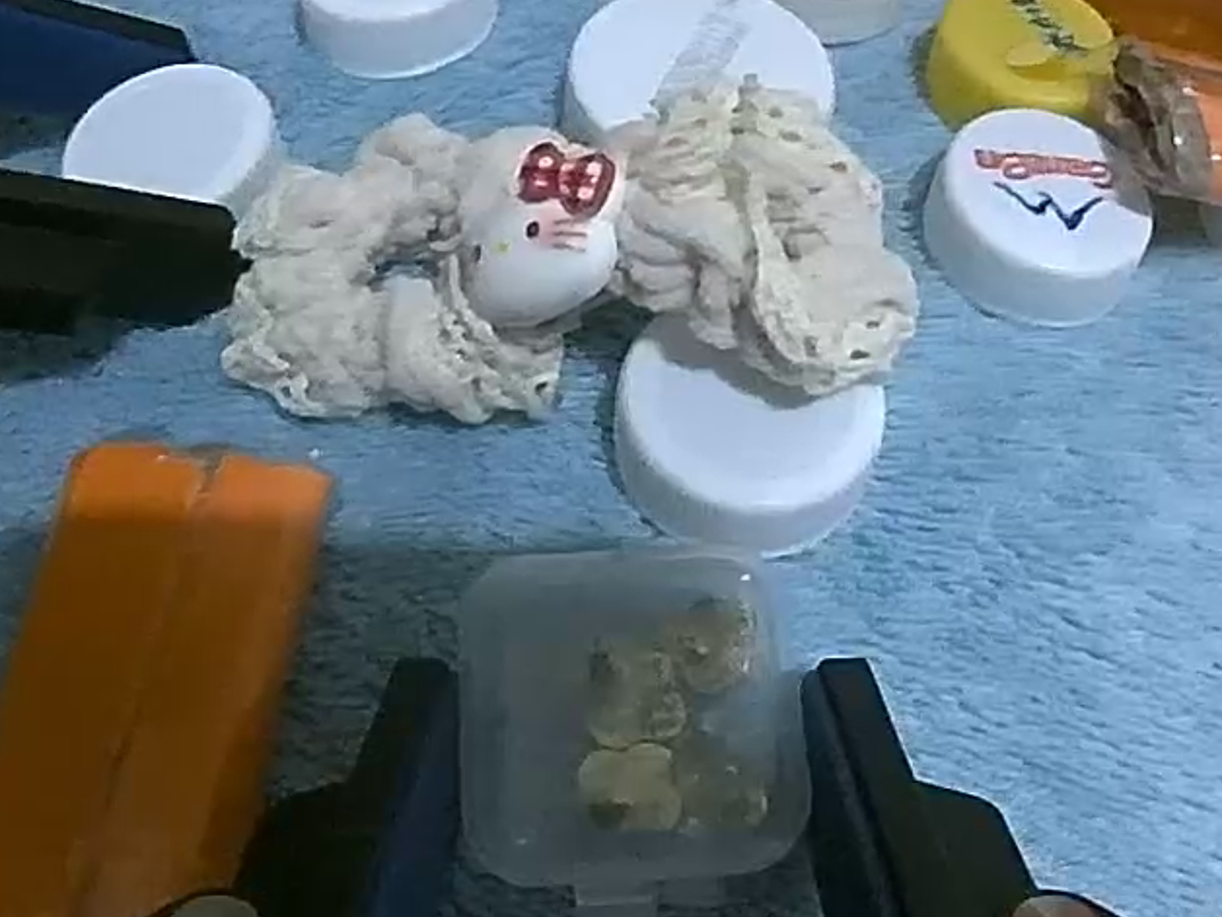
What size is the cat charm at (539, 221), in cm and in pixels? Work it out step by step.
True size ~ 2.2 cm
Edge pixels: (539, 129), (539, 330)
Size in pixels = 330 - 129 = 201 px
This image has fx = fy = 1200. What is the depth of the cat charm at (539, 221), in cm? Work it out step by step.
Distance from the camera = focal length * true size / size in pixels = 1200 * 2.2 / 201 = 13.1 cm
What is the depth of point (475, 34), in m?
0.178
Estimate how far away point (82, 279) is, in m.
0.130
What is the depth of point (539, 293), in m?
0.126
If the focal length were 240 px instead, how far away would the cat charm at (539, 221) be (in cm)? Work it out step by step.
Distance from the camera = focal length * true size / size in pixels = 240 * 2.2 / 201 = 2.6 cm
